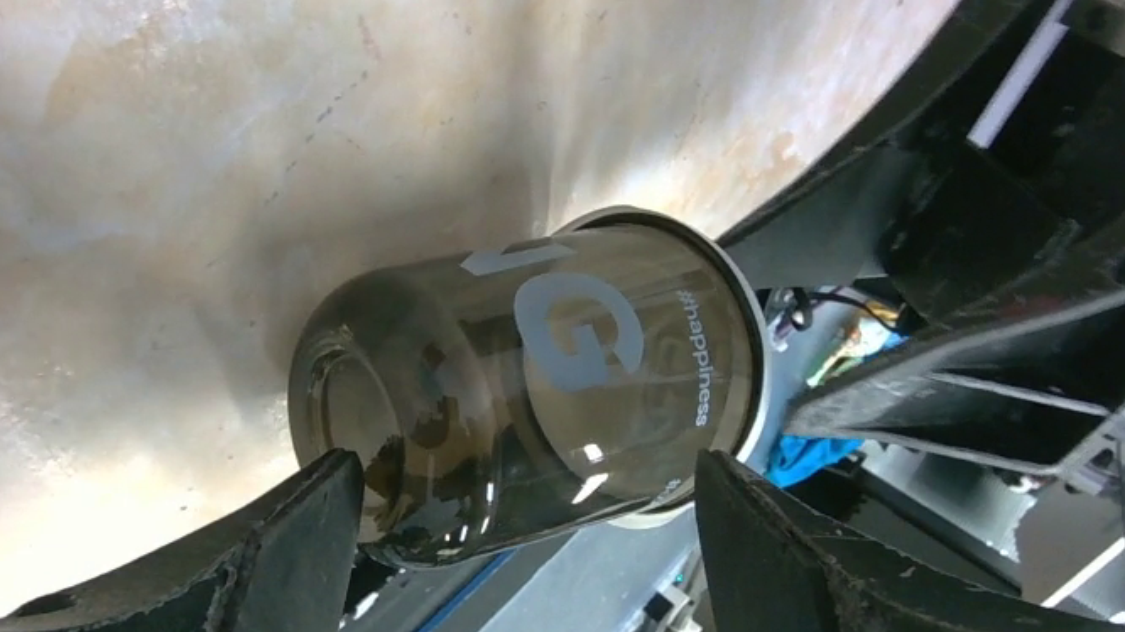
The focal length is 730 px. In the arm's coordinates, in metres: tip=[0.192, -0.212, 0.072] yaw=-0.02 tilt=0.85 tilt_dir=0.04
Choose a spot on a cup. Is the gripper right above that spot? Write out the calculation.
Cup: pixel (526, 372)
Spot straight below the gripper: (525, 466)
Error right in the picture ≈ 0.006 m
Error up in the picture ≈ 0.019 m
Picture right, in the arm's axes = (cos(yaw), sin(yaw)) = (cos(-0.02), sin(-0.02)) = (1.000, -0.020)
Picture up, in the arm's axes = (-sin(yaw), cos(yaw)) = (0.020, 1.000)
Move = error right × picture right + error up × picture up = 0.006 × (1.000, -0.020) + 0.019 × (0.020, 1.000) = (0.006, 0.019) m
Target = tip + move = (0.192, -0.212) + (0.006, 0.019) = (0.198, -0.193) m
Distance to move = √(0.006² + 0.019²) = 0.01992 m
Lined up (within 0.02 m)? 0.01992 < 0.02, so yes
